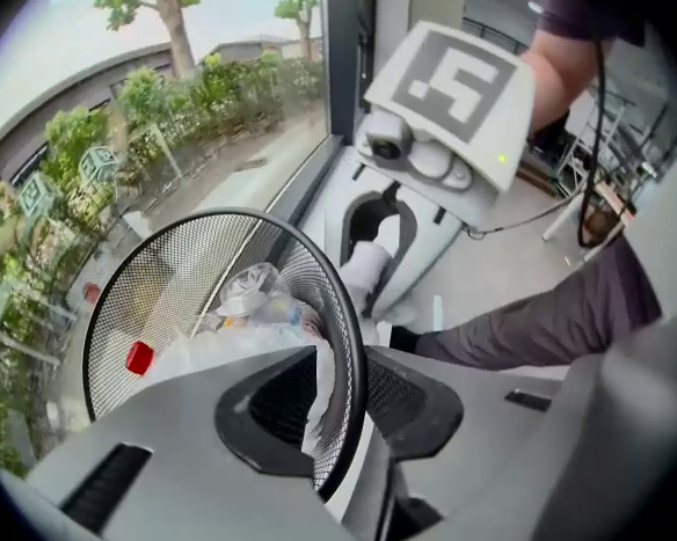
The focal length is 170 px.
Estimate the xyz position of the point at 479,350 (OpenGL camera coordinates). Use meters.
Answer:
(0.324, -0.186, -0.325)

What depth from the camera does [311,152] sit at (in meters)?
0.59

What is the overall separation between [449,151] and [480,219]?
1.70 inches

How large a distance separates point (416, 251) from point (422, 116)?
0.08 m

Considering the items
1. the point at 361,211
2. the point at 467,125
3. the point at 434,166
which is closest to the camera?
the point at 467,125

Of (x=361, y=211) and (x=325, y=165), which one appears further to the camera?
(x=325, y=165)

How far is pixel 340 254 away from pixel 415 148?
0.09m

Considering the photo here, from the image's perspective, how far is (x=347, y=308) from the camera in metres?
0.11

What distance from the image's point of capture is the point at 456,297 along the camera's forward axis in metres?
0.78

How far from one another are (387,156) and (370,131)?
1.8 cm

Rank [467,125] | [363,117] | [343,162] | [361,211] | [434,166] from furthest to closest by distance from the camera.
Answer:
1. [363,117]
2. [343,162]
3. [361,211]
4. [434,166]
5. [467,125]

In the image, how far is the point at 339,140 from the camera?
2.113ft

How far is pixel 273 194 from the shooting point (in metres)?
0.45

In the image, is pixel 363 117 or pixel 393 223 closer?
pixel 393 223

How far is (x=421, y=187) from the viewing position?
99 mm

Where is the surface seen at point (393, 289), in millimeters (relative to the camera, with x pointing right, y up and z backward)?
(39, -13, -122)

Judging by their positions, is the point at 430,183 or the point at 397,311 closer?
the point at 430,183

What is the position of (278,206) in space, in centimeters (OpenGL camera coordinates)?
(-15.7, 16.9, -43.1)

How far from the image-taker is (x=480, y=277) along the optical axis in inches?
32.71

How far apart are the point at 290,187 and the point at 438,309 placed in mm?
802

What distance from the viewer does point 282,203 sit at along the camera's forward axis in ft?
1.44

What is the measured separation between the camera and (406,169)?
9.9cm
